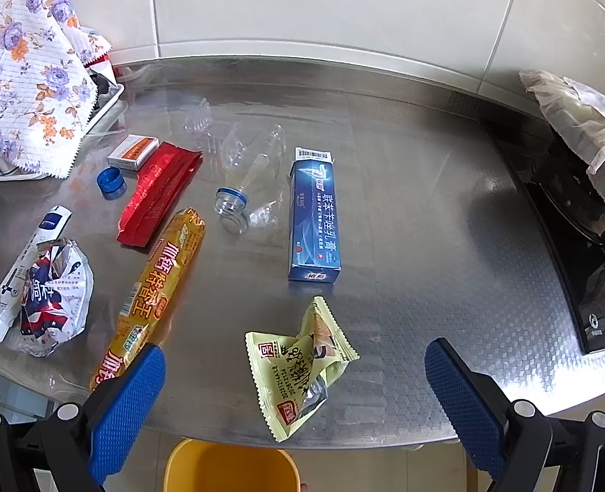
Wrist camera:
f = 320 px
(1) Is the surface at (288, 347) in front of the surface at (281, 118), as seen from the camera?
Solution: Yes.
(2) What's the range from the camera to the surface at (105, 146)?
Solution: About 36.3 centimetres.
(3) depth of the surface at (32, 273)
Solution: About 17.5 centimetres.
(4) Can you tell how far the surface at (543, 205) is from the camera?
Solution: About 37.4 centimetres.
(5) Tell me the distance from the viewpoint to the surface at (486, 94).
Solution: About 47.3 centimetres.
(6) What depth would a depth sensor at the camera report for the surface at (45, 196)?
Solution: About 30.0 centimetres.
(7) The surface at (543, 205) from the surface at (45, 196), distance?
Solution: About 69.2 centimetres.
